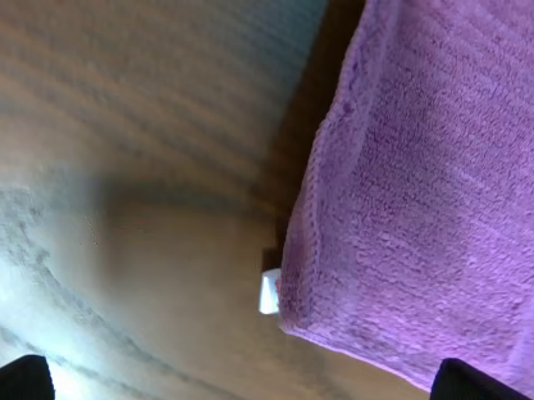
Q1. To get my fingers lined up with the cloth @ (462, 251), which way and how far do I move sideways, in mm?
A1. 98 mm to the right

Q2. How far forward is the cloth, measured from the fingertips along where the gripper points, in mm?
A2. 87 mm

